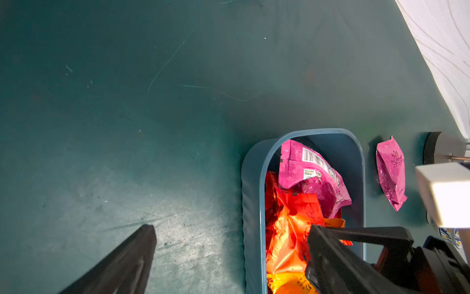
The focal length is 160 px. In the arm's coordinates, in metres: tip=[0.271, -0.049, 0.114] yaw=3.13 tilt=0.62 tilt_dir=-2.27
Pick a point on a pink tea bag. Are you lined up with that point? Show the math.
Pink tea bag: pixel (389, 154)
Where the gripper would land if it went straight down: (196, 189)
Offset right in the picture ~ 0.369 m
Offset up in the picture ~ 0.027 m
Picture right, in the arm's axes = (cos(yaw), sin(yaw)) = (cos(3.13), sin(3.13)) = (-1.000, 0.012)
Picture up, in the arm's axes = (-sin(yaw), cos(yaw)) = (-0.012, -1.000)
Move = offset right * picture right + offset up * picture up = 0.369 * (-1.000, 0.012) + 0.027 * (-0.012, -1.000) = (-0.369, -0.023) m
New position = tip + move = (0.271, -0.049) + (-0.369, -0.023) = (-0.098, -0.072) m
Length of the move = sqrt((-0.369)**2 + (-0.023)**2) = 0.370 m
Lined up (within 0.02 m)? 0.370 >= 0.02, so no
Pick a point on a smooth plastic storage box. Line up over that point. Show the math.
Smooth plastic storage box: pixel (336, 143)
Where the gripper would land if it went straight down: (196, 189)
Offset right in the picture ~ 0.176 m
Offset up in the picture ~ 0.049 m
Picture right, in the arm's axes = (cos(yaw), sin(yaw)) = (cos(3.13), sin(3.13)) = (-1.000, 0.012)
Picture up, in the arm's axes = (-sin(yaw), cos(yaw)) = (-0.012, -1.000)
Move = offset right * picture right + offset up * picture up = 0.176 * (-1.000, 0.012) + 0.049 * (-0.012, -1.000) = (-0.177, -0.047) m
New position = tip + move = (0.271, -0.049) + (-0.177, -0.047) = (0.094, -0.096) m
Length of the move = sqrt((-0.177)**2 + (-0.047)**2) = 0.183 m
Lined up before the move (within 0.02 m)? 0.183 >= 0.02, so no
